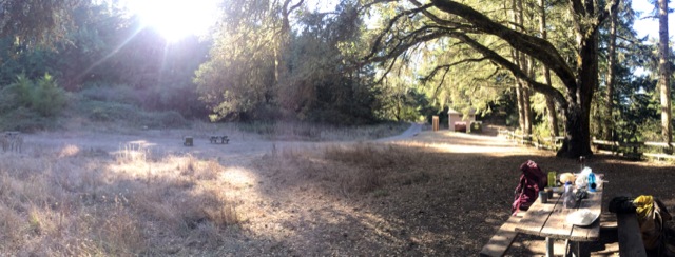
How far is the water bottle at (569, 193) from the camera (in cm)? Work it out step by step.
Edge pixels: (569, 181), (569, 208)
Real size ≈ 27.0 cm
Apparent size = 208 − 181 = 27 px
Focal length ≈ 440 px
Distance = focal length × real size ÷ apparent size = 440 × 27.0 ÷ 27 = 440.0 cm
